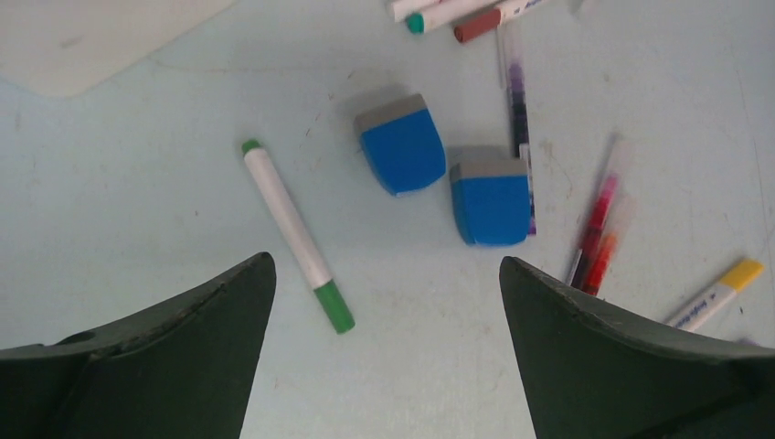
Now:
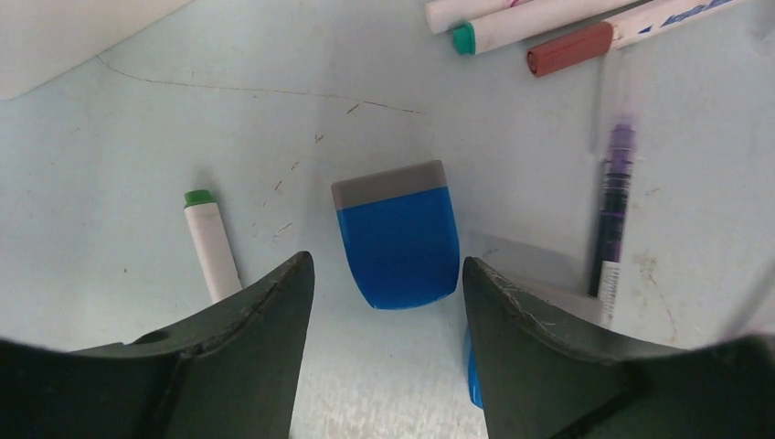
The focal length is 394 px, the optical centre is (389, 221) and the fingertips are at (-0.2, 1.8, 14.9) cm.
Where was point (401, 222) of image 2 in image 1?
[404, 133]
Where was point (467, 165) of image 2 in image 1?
[431, 99]
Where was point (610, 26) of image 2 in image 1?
[498, 9]
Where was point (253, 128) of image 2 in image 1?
[282, 95]
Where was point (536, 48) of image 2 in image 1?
[460, 25]
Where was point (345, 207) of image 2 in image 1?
[364, 130]
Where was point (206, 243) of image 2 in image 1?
[266, 177]
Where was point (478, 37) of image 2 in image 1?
[425, 20]
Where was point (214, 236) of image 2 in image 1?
[270, 171]
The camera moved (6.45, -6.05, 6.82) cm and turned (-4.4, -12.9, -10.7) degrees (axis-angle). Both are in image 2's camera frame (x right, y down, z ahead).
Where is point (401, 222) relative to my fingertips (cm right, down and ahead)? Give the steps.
In image 1: (404, 133)
Lens distortion: small
Corrected for the turn = (404, 133) rotated by (4.4, 12.9, 10.7) degrees = (516, 110)
Parallax in x = 516 − 401 = 115 px
Pixels from centre = 516 − 389 = 127 px
Depth = (focal length × move right − pixels from centre × move ahead) ÷ parallax = (394 × 6.45 − 127 × 6.82) ÷ 115 = (2541.3 − 866.14) ÷ 115 = 1675.16 ÷ 115 = 14.6 cm
Right of the camera = (x − centre x) × depth ÷ focal length = (401 − 389) × 14.6 ÷ 394 = 0.4 cm
Down from the camera = (y − centre y) × depth ÷ focal length = (222 − 221) × 14.6 ÷ 394 = 0.0 cm
Offset = (right, down, depth) − fingertips = (0.4, 0.0, 14.6) − (-0.2, 1.8, 14.9) = (0.6, -1.8, -0.3) cm
Between the fingers? maybe
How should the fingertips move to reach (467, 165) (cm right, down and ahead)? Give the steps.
In image 1: (431, 99)
Lens distortion: small
Corrected for the turn = (431, 99) rotated by (4.4, 12.9, 10.7) degrees = (554, 76)
Parallax in y = 76 − 165 = -89 px
Pixels from centre = 76 − 221 = -145 px
Depth = (focal length × move down − pixels from centre × move ahead) ÷ parallax = (394 × (-6.05) − (-145) × 6.82) ÷ (-89) = (-2383.7 − (-988.9)) ÷ (-89) = -1394.8 ÷ (-89) = 15.7 cm
Right of the camera = (x − centre x) × depth ÷ focal length = (467 − 389) × 15.7 ÷ 394 = 3.1 cm
Down from the camera = (y − centre y) × depth ÷ focal length = (165 − 221) × 15.7 ÷ 394 = -2.2 cm
Offset = (right, down, depth) − fingertips = (3.1, -2.2, 15.7) − (-0.2, 1.8, 14.9) = (3.3, -4.0, 0.8) cm
Between the fingers? no
